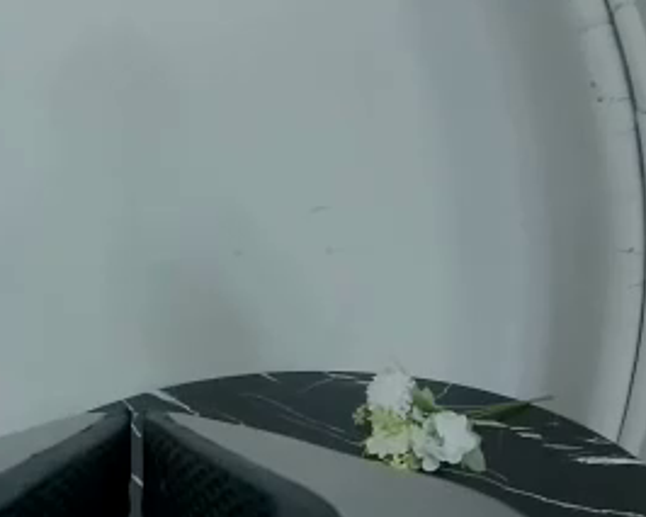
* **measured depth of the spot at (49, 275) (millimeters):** 499
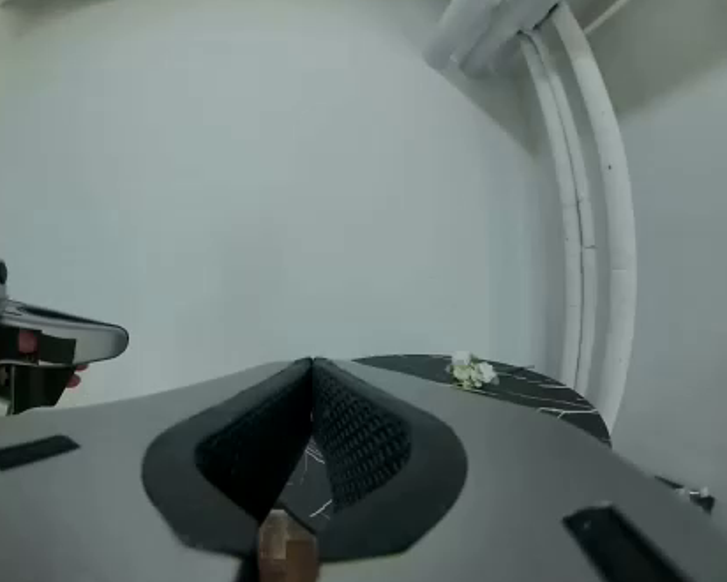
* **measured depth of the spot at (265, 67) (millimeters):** 787
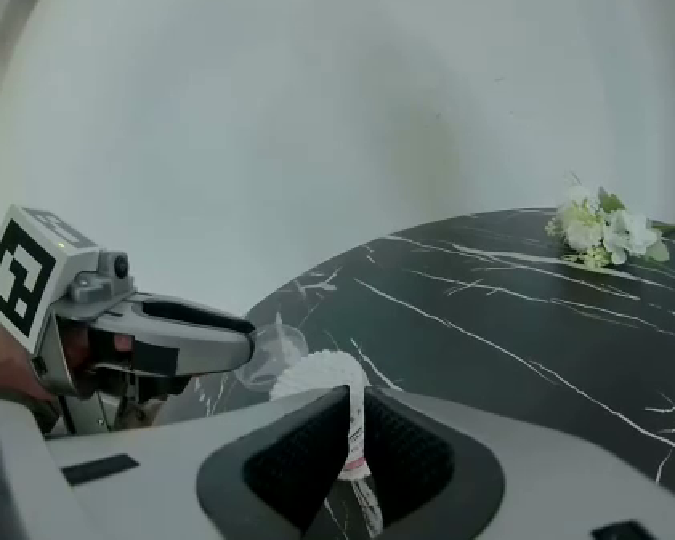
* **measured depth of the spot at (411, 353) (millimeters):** 211
